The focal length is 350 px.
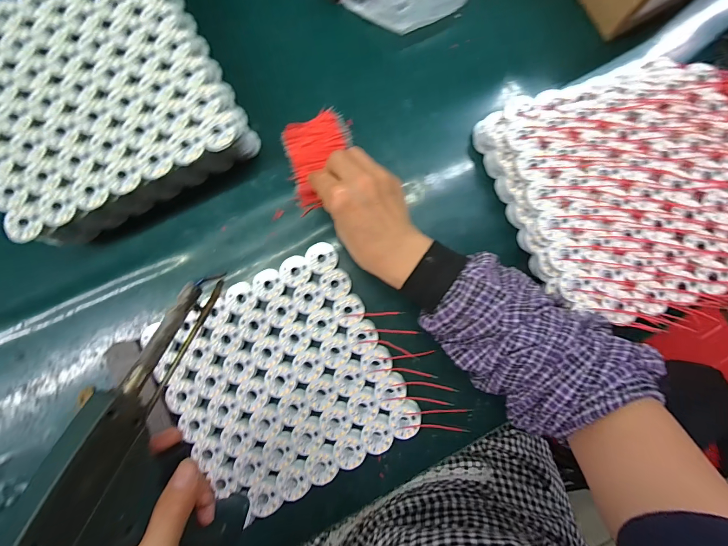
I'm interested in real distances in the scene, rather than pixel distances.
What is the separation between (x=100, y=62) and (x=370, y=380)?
15.35 inches

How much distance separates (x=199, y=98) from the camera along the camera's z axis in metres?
0.322

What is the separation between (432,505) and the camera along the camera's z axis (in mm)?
381

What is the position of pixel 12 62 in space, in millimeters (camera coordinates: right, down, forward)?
(-315, -189, 313)

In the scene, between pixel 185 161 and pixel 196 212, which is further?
pixel 196 212

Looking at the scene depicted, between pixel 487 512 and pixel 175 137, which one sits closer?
pixel 175 137

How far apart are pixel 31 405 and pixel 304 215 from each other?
0.332 meters

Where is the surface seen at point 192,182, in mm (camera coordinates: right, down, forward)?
(-182, -96, 369)

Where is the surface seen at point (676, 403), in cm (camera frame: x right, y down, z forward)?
(51.0, 21.3, 56.9)

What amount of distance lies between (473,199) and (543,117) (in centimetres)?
10.1

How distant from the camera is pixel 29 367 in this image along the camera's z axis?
354 millimetres

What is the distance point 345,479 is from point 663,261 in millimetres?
370

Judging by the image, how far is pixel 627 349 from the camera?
0.913 ft

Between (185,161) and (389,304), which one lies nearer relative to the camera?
(185,161)

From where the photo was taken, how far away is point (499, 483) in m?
0.407

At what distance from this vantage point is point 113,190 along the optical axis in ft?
1.019

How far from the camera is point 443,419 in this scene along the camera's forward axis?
35.7 centimetres

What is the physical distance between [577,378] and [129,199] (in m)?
0.425

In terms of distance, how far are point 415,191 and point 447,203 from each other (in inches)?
1.55

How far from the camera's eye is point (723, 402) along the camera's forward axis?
55.4 centimetres

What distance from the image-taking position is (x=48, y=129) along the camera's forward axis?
310 mm
